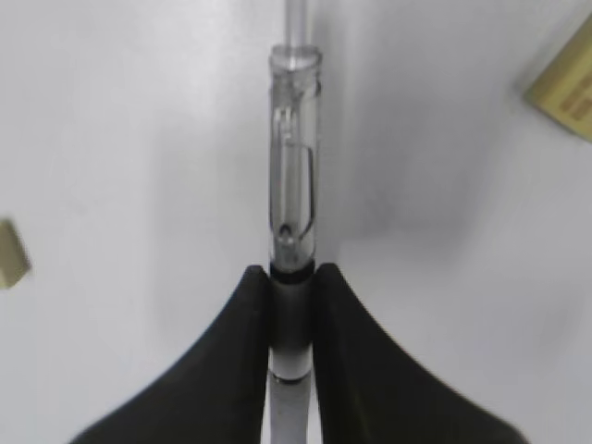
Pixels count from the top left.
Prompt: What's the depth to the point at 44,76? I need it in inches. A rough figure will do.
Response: 5 inches

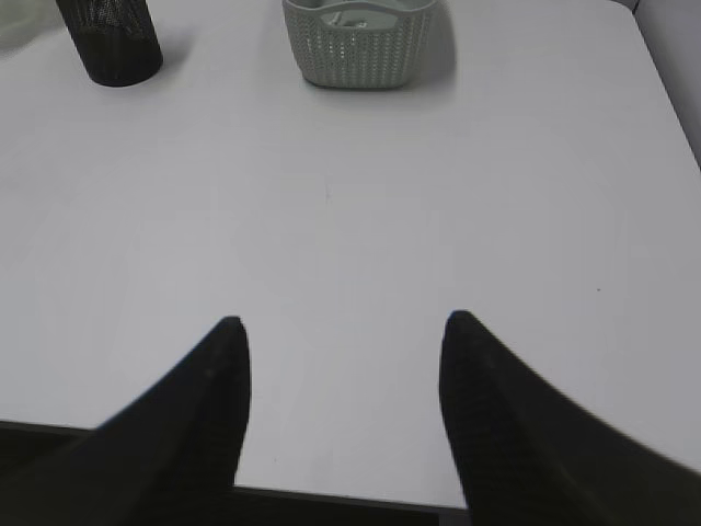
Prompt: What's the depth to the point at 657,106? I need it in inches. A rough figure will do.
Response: 21 inches

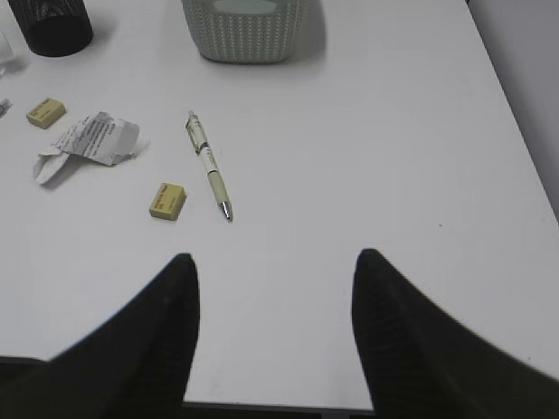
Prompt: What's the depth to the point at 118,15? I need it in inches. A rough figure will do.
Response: 23 inches

